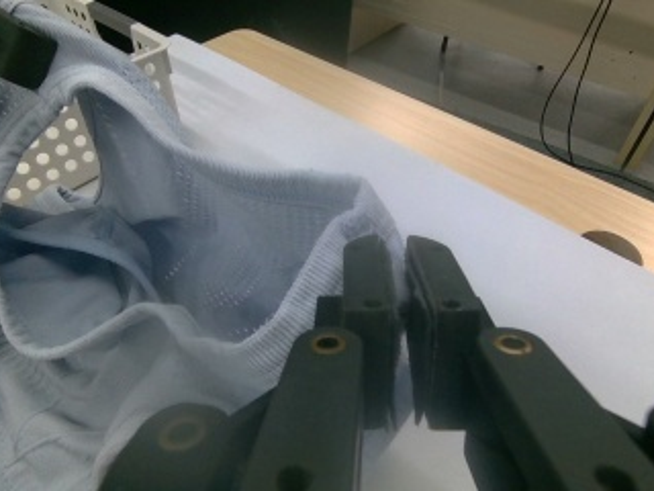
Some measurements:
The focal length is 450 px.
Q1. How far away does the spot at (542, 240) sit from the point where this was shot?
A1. 32.0 centimeters

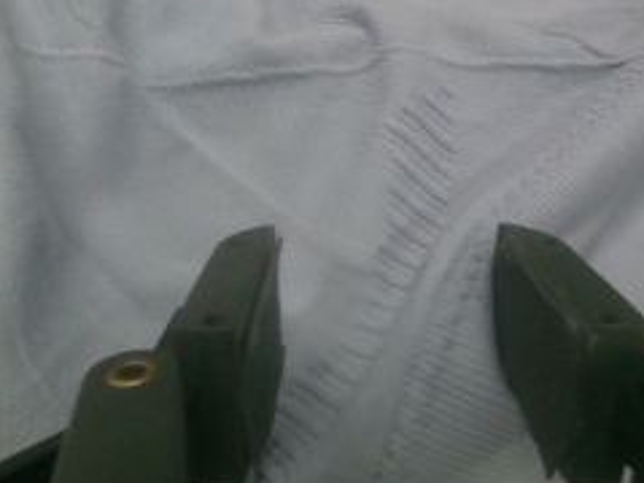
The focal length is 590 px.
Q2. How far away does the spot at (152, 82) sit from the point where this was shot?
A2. 18.8 centimeters

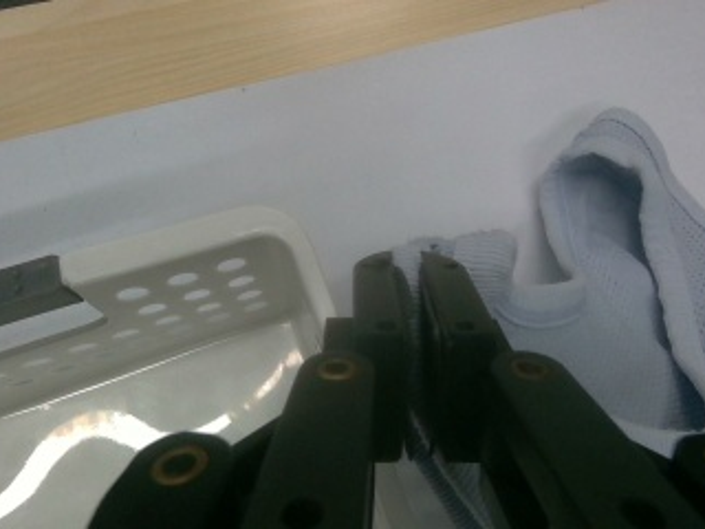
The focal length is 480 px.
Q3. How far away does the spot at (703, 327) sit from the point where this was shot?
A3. 20.3 centimeters

